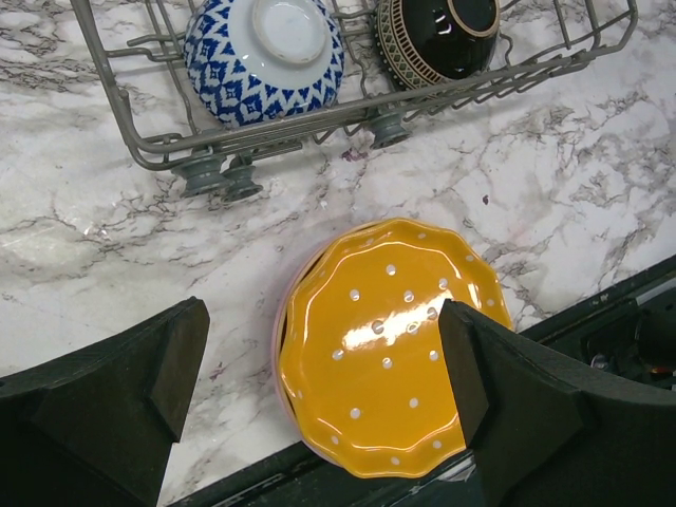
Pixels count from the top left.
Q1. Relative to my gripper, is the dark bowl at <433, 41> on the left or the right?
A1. Right

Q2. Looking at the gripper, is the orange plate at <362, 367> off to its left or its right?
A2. Right

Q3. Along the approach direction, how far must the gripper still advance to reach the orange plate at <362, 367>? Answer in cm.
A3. ~5.8 cm

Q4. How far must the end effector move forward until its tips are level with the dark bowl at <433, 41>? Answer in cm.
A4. ~25.0 cm

